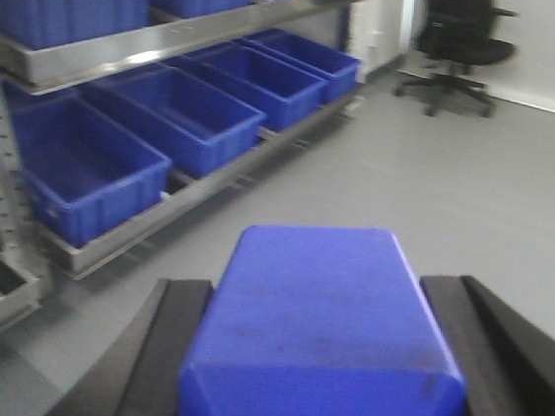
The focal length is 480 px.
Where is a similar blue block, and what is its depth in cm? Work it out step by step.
Position in the image: (318, 337)
Opposite edges: (198, 328), (438, 328)
Size in the image = 438 - 198 = 240 px
Real size ≈ 4.1 cm
Depth = focal length · real size / size in the image = 480 · 4.1 / 240 = 8.2 cm
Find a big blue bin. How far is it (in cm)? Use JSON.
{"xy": [308, 50], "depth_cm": 259.4}
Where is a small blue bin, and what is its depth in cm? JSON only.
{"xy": [57, 11], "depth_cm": 104.9}
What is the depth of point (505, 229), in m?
1.923
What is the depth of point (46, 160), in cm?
157.7
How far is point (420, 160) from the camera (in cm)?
240.8
